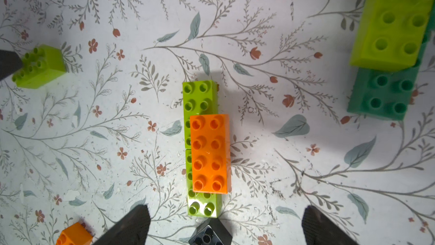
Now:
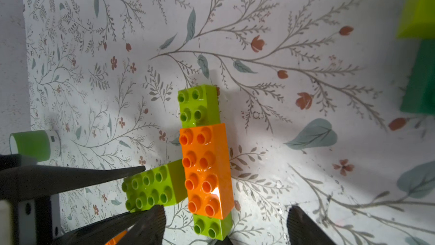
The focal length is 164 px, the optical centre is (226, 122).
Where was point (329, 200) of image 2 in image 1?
[303, 174]
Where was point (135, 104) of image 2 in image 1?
[119, 93]
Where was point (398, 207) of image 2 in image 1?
[344, 174]
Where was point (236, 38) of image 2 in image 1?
[237, 46]
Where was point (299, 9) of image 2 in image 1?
[288, 34]
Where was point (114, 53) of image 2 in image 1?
[95, 35]
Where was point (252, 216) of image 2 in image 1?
[241, 195]
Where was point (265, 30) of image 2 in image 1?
[262, 44]
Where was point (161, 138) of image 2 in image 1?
[150, 128]
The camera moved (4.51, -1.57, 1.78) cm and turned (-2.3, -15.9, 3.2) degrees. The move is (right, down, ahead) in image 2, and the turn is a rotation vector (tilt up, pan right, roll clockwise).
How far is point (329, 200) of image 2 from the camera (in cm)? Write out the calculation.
In image 1: (303, 174)
Lens distortion: small, but non-square pixels can throw off triangulation
Estimated depth ≈ 11.8 cm
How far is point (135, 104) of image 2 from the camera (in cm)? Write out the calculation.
In image 1: (119, 93)
Lens distortion: small
With the camera's turn undone = (119, 93) rotated by (2.3, 15.9, -3.2) degrees = (173, 94)
Parallax in x = 173 − 135 = 38 px
Pixels from centre = 173 − 226 = -53 px
Depth = (focal length × move right − pixels from centre × move ahead) / parallax = (164 × 4.51 − (-53) × 1.78) / 38 = (739.64 − (-94.34)) / 38 = 833.98 / 38 = 21.9 cm
